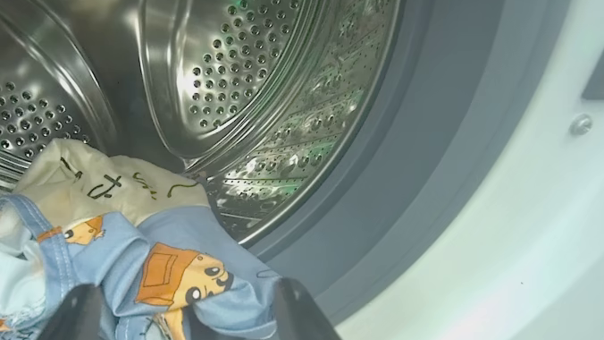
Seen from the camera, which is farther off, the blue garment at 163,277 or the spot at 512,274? The spot at 512,274 lies farther out.
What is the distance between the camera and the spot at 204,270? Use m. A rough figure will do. Its depth is about 0.19 m.
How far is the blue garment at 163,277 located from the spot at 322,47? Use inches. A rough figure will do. Roughly 15 in in a straight line.
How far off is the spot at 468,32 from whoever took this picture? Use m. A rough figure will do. Around 0.17 m.
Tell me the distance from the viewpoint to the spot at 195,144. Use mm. Approximately 542 mm.
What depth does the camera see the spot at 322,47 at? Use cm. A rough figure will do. It's 50 cm away.
